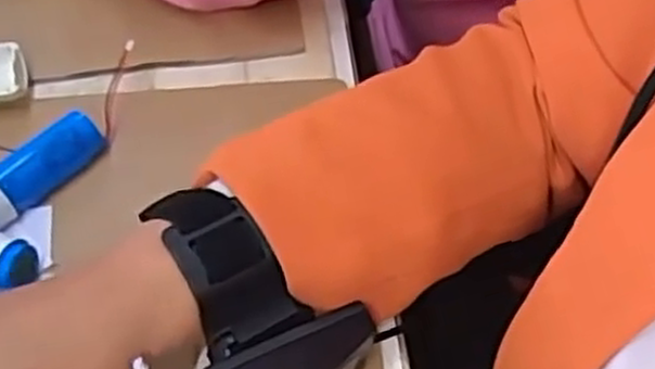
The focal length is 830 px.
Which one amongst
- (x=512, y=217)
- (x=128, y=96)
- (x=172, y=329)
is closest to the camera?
(x=172, y=329)

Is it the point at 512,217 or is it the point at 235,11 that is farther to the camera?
the point at 235,11

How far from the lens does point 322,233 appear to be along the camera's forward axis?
1.004 feet

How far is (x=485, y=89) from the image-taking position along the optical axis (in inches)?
13.95

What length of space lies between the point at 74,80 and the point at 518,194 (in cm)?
25.0

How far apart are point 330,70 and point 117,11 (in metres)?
0.134

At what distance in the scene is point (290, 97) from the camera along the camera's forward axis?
0.455m

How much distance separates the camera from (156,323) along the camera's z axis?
0.965ft

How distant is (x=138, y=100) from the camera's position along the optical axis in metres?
0.447

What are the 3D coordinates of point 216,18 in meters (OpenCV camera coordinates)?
(-0.062, -0.095, 0.486)

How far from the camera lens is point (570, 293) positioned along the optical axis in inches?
10.79

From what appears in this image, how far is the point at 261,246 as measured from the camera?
1.009 feet

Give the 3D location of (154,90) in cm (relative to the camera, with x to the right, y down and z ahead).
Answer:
(-8.9, -5.0, 45.0)

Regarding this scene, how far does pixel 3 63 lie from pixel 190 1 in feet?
0.327

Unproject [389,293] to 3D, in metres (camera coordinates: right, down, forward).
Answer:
(0.026, 0.044, 0.338)

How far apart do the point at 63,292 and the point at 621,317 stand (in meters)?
0.183

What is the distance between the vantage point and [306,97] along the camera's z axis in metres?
0.454

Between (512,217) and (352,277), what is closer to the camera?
(352,277)

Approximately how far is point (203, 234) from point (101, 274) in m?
0.036

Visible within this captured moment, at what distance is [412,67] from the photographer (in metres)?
0.373

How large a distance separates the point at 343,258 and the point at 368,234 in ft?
0.042

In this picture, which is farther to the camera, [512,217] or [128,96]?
[128,96]

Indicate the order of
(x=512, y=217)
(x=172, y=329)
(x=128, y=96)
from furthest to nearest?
1. (x=128, y=96)
2. (x=512, y=217)
3. (x=172, y=329)
